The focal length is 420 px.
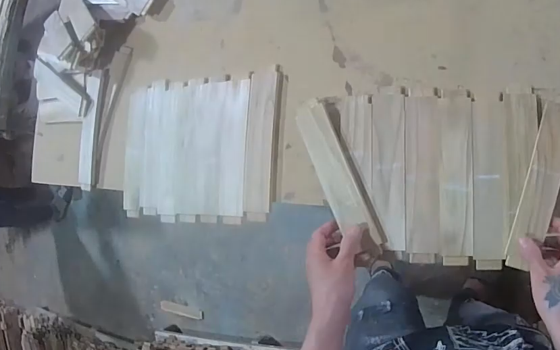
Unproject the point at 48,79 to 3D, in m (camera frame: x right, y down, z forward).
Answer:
(-0.565, -0.222, 0.859)

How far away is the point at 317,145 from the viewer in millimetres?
590

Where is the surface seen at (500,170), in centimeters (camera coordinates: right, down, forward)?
(28.5, -0.8, 48.8)

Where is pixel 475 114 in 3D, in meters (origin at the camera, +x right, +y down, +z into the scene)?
(0.258, -0.085, 0.511)

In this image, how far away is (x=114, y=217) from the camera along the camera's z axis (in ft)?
6.260

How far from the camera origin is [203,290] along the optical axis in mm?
1692

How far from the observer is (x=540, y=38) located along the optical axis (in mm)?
483

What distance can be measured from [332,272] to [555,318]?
276 mm

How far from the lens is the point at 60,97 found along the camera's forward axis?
83.5 centimetres

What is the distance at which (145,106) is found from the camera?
758mm

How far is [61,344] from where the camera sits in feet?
5.998

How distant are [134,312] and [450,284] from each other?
56.69 inches

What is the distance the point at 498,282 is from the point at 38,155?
55.07 inches

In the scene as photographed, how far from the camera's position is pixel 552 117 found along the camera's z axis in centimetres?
45.2

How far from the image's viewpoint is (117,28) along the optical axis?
0.816 meters
